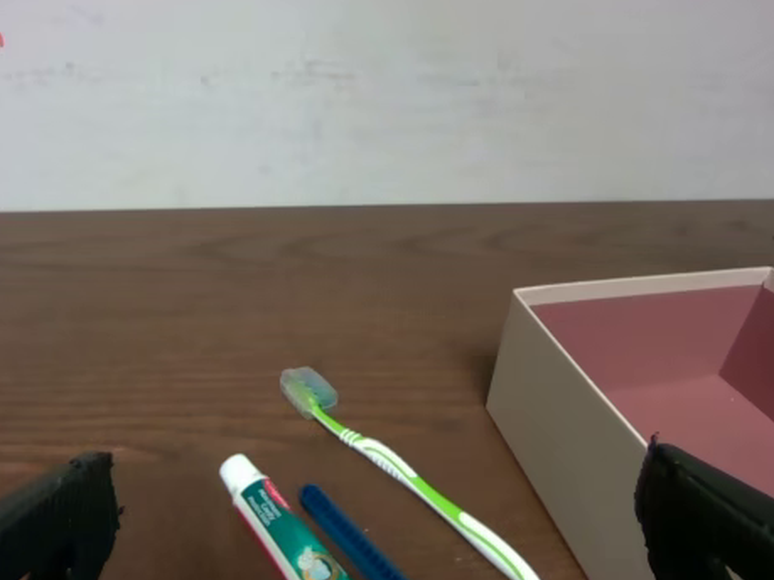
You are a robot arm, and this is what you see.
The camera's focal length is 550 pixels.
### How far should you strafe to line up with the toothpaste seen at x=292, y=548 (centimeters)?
left: 3.3

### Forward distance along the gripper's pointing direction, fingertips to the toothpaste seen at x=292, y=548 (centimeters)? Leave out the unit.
9.5

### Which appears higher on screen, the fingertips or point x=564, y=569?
the fingertips

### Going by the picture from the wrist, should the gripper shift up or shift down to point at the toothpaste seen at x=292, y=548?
down

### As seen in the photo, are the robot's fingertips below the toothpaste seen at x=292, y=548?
no

